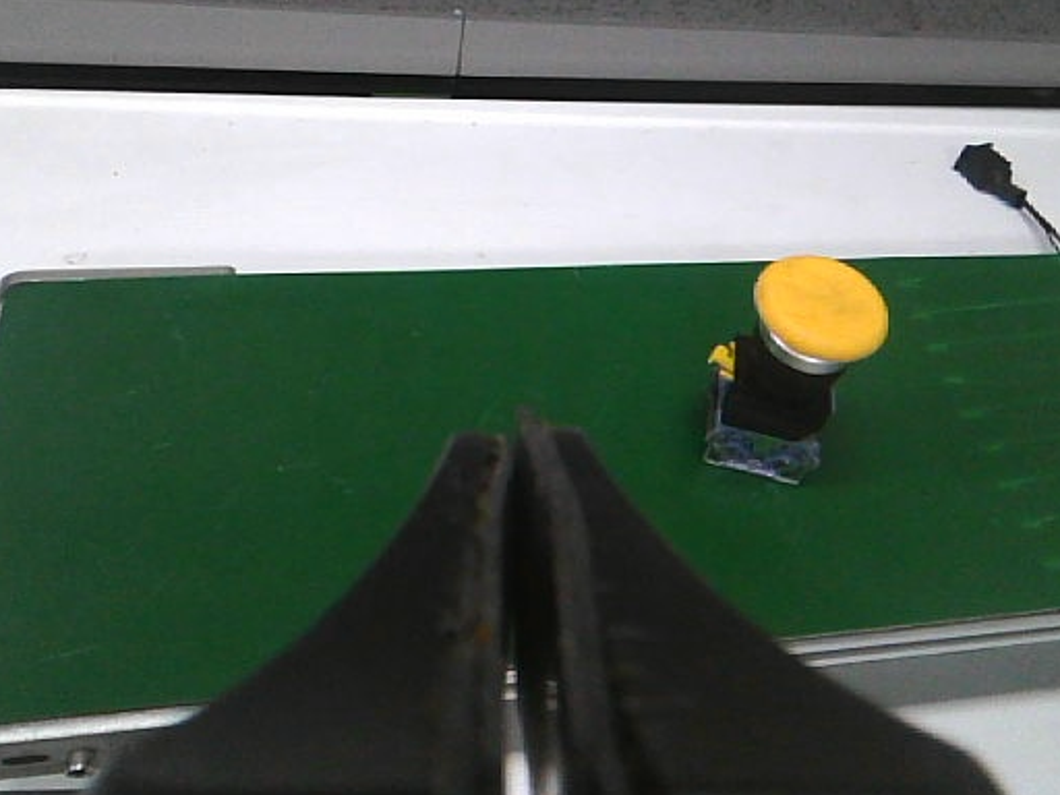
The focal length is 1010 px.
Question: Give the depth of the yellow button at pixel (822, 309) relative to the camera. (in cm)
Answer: Somewhere near 29.4 centimeters.

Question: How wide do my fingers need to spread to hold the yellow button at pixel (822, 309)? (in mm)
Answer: 37 millimeters

